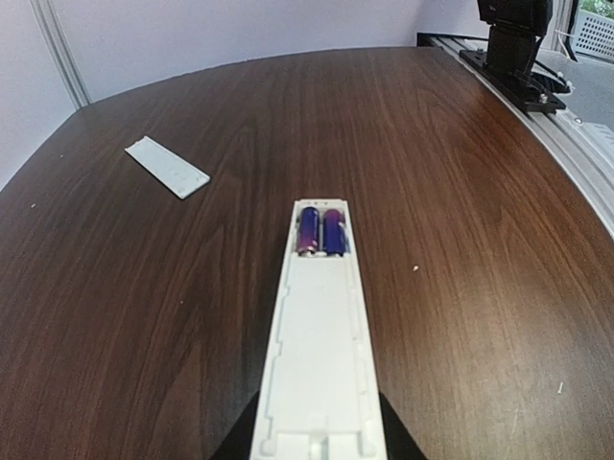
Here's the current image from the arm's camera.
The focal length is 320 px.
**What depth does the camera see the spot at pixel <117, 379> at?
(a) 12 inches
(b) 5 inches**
(b)

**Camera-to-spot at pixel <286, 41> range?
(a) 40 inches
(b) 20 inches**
(b)

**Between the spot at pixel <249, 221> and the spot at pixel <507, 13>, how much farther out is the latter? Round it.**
2 inches

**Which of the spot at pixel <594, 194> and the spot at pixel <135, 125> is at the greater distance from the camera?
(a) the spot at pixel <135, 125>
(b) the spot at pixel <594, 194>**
(a)

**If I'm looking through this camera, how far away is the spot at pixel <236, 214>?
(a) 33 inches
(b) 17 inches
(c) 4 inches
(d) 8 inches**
(d)

